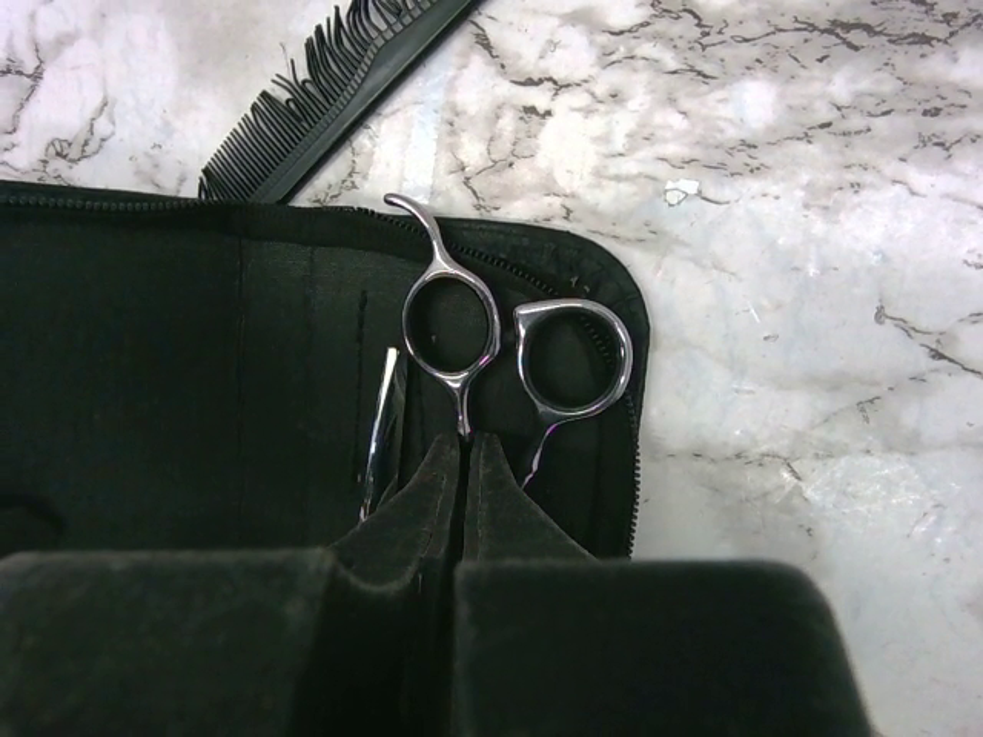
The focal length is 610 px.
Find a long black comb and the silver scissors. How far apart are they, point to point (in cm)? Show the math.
Long black comb: pixel (360, 52), depth: about 14.6 cm
Silver scissors: pixel (530, 315), depth: about 14.1 cm
Offset across the image: about 7.7 cm
Depth offset = 14.6 - 14.1 = 0.5 cm
Total distance = sqrt(offset across the image^2 + depth offset^2) = sqrt(7.7^2 + 0.5^2) = 7.7 cm
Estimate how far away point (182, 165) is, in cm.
16.4
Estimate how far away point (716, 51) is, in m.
0.127
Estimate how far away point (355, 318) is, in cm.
15.2
